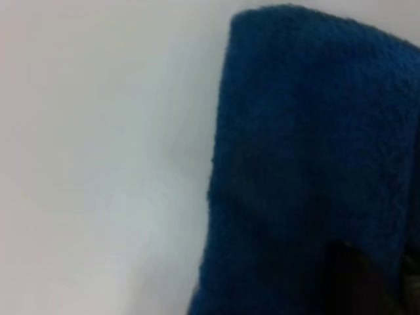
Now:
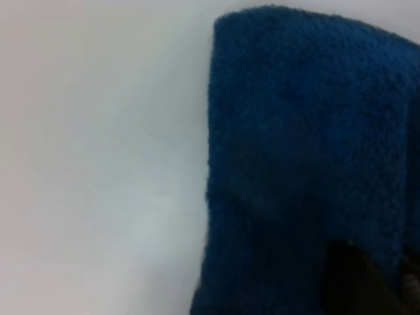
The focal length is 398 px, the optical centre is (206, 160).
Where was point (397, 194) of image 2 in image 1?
moved
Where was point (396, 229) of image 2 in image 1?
moved
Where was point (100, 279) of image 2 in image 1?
out of view
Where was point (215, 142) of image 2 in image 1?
moved
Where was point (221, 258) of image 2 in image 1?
moved
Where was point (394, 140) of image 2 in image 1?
moved
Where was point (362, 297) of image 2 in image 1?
on the gripper
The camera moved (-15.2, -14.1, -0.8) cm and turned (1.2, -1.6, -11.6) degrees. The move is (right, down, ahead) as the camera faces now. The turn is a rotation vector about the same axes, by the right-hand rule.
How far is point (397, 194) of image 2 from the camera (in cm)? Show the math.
In image 1: it moved, so can't triangulate
Estimated depth ≈ 11.0 cm
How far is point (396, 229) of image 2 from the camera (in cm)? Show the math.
In image 1: it moved, so can't triangulate
Estimated depth ≈ 11.1 cm
